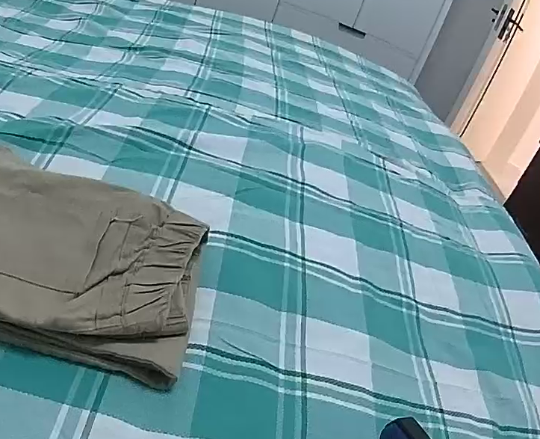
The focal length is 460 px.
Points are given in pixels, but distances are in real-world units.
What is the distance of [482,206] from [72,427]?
888mm

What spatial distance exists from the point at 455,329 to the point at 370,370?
0.184 metres

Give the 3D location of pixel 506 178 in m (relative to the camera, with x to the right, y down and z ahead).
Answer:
(1.751, -0.352, 3.072)

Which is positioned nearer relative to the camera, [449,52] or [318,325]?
[318,325]

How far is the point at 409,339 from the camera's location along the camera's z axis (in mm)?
527

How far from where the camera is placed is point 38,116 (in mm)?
633

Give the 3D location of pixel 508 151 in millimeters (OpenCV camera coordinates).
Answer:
(1780, -549, 3066)

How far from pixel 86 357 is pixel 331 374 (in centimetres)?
23.8

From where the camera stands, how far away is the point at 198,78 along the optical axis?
93.8cm

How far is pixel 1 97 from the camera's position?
0.645 meters

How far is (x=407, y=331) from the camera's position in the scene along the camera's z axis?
0.537 metres

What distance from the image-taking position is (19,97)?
665mm

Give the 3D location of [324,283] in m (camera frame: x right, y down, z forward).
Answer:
(0.066, 0.075, 0.549)

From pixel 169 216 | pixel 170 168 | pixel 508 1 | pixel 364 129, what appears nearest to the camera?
pixel 169 216

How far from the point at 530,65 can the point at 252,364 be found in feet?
10.186

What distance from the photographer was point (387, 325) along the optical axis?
0.532 m

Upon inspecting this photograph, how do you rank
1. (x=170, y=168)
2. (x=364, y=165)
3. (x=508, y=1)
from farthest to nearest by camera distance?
(x=508, y=1)
(x=364, y=165)
(x=170, y=168)

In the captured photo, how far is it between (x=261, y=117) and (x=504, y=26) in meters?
2.064

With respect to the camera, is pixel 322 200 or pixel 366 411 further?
pixel 322 200

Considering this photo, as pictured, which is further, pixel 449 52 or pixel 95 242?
pixel 449 52

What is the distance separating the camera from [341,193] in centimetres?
73.5

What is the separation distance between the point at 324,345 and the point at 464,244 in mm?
417

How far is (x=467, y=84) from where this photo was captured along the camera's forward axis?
2.359 meters
